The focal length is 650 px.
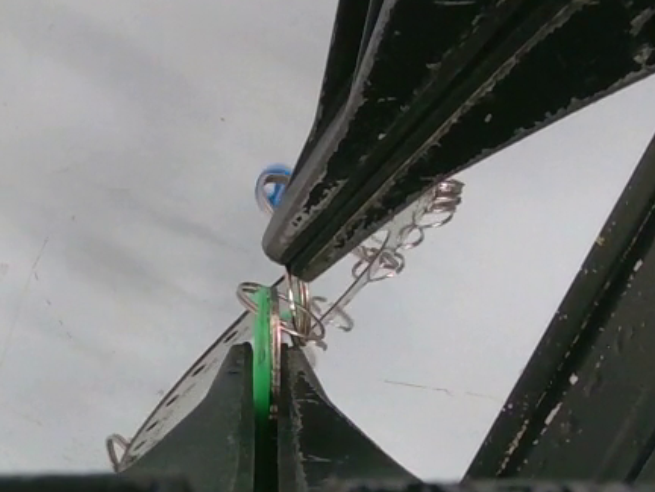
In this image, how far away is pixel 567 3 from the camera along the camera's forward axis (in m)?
0.08

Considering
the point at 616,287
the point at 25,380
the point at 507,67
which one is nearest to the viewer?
the point at 507,67

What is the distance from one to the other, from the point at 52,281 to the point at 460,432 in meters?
0.28

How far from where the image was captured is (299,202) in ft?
0.38

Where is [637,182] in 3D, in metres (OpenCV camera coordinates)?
(0.181, -0.036, 0.398)

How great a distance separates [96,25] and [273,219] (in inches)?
13.73

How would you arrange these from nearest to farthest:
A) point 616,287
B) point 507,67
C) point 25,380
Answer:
point 507,67 < point 616,287 < point 25,380

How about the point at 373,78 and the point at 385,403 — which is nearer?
the point at 373,78

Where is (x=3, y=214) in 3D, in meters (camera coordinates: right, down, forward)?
(-0.218, -0.021, 0.423)

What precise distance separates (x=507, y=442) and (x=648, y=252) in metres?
0.14

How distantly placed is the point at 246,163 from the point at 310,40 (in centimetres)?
8.5

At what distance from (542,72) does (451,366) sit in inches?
13.30

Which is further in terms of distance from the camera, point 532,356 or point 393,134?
point 532,356

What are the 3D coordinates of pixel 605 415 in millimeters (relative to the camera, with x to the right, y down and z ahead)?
(165, 101, 398)

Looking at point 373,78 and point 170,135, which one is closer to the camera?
point 373,78

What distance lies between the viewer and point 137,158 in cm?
41.6

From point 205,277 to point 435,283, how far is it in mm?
145

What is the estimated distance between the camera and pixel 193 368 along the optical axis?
41.6 cm

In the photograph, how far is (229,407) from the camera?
100mm

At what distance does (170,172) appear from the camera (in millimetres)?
414

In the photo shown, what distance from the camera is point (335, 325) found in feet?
1.35

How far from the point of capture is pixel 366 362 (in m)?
0.41

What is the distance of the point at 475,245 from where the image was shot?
40.5 centimetres
